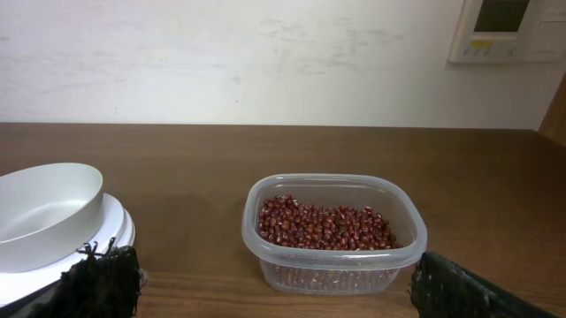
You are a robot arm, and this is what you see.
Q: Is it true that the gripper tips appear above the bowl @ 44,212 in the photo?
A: no
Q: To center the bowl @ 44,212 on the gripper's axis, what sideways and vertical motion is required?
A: 25.4 cm left, then 10.8 cm down
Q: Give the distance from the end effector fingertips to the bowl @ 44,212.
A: about 32.9 cm
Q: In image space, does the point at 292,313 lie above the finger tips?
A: no
